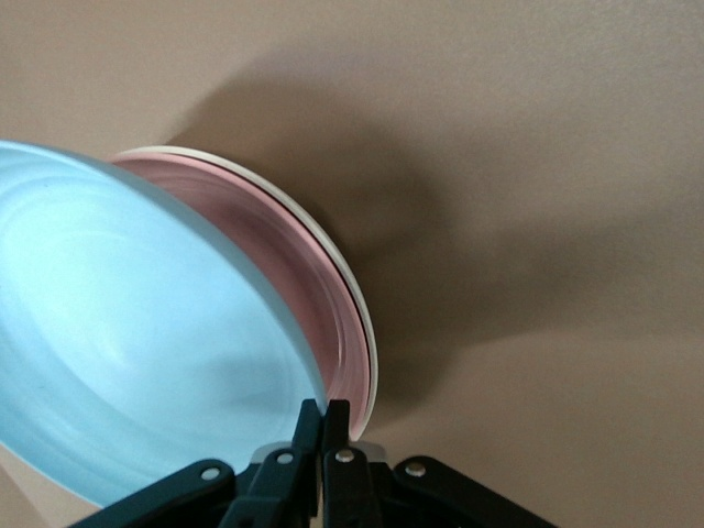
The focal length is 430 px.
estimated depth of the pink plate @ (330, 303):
7.6 inches
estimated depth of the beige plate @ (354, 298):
7.3 inches
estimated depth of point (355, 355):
7.8 inches
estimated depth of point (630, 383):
7.2 inches
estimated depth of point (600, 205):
6.3 inches
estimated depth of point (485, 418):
8.5 inches
